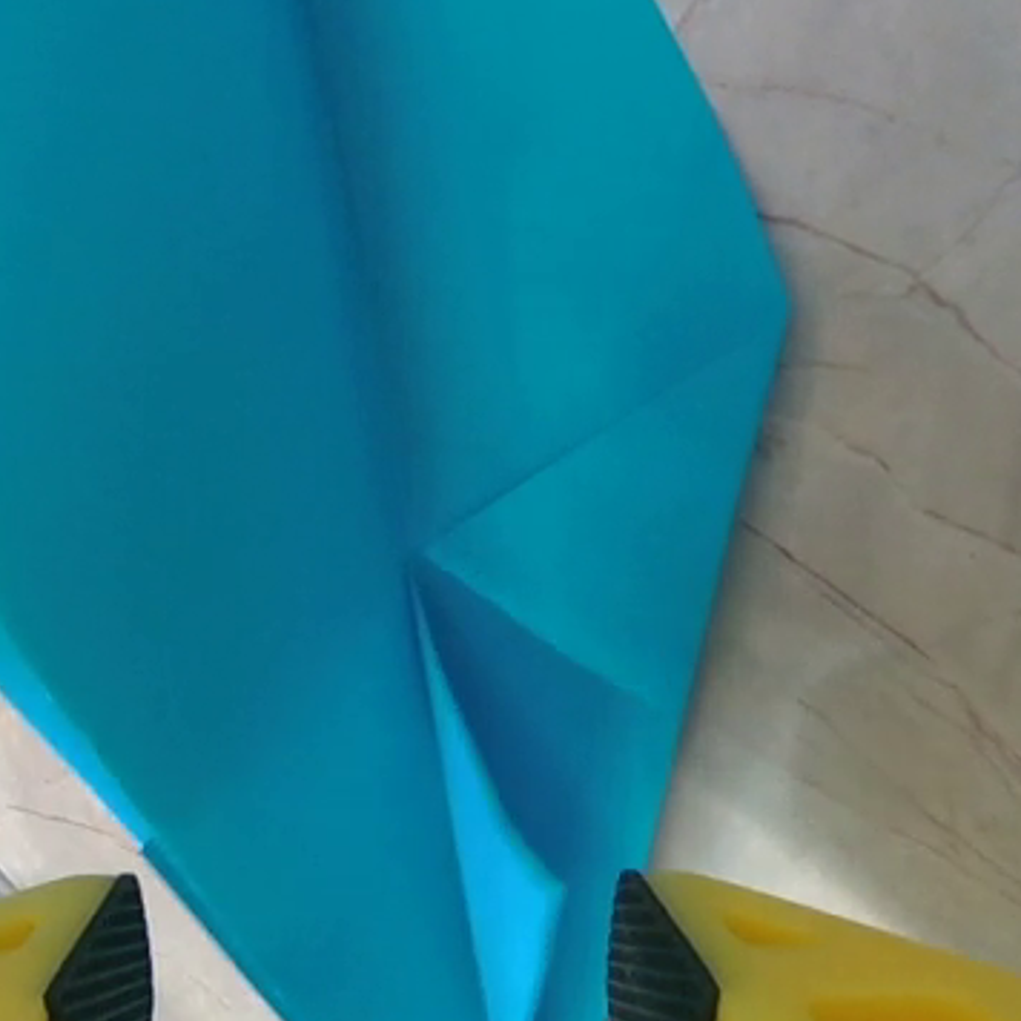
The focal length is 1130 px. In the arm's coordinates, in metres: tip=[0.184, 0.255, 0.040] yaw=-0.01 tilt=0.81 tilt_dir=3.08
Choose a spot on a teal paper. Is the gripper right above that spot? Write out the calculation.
Teal paper: pixel (236, 199)
Where the gripper would land: (591, 773)
Offset right in the image ~ -0.027 m
Offset up in the image ~ 0.056 m
Image right, in the arm's axes = (cos(yaw), sin(yaw)) = (cos(-0.01), sin(-0.01)) = (1.000, -0.010)
Image up, in the arm's axes = (-sin(yaw), cos(yaw)) = (0.010, 1.000)
Move = offset right * image right + offset up * image up = -0.027 * (1.000, -0.010) + 0.056 * (0.010, 1.000) = (-0.026, 0.056) m
Goal = tip + move = (0.184, 0.255) + (-0.026, 0.056) = (0.158, 0.311) m
Distance to move = sqrt((-0.026)**2 + 0.056**2) = 0.062 m
Lined up (within 0.02 m)? 0.062 >= 0.02, so no
